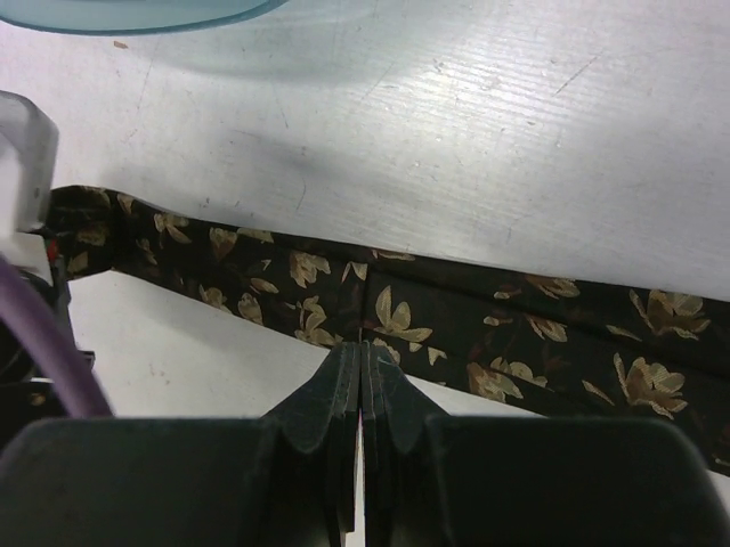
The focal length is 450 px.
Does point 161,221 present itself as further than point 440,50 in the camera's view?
Yes

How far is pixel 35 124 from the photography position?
0.138m

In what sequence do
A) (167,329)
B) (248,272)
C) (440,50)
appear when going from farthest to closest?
1. (167,329)
2. (248,272)
3. (440,50)

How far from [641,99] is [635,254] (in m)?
0.064

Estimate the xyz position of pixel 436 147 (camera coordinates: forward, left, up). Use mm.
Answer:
(217, -36, 60)

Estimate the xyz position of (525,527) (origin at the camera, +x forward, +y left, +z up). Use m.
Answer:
(0.027, -0.010, -0.015)

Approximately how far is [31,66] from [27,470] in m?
0.395

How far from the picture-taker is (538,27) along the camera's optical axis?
0.186m

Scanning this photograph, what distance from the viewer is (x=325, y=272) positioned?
24.9 cm

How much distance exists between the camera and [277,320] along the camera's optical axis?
10.77 inches

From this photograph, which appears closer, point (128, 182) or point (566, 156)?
point (566, 156)

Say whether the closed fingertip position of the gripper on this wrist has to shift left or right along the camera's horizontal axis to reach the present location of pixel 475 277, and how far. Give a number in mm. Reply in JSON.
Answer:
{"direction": "right", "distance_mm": 58}

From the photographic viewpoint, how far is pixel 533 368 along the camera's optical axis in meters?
0.219

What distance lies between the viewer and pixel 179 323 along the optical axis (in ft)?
1.062

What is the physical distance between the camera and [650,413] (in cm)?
20.2

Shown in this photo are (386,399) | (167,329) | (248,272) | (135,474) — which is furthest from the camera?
(167,329)

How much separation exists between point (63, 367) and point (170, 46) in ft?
0.739

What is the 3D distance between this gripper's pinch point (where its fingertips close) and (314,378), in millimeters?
49

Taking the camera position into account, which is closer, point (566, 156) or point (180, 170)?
point (566, 156)

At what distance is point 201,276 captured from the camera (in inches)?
11.43

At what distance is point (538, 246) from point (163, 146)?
0.235 metres

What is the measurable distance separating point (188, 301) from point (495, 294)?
21.0 cm

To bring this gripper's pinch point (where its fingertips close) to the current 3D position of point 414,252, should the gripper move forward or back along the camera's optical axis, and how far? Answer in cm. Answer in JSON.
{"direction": "forward", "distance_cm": 8.5}

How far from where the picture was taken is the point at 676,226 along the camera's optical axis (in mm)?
184

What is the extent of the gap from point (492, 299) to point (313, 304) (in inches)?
3.91

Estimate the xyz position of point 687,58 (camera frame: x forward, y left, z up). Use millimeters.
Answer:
(169, -123, 81)

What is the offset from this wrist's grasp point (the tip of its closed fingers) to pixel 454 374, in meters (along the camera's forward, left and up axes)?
(0.087, -0.051, -0.035)
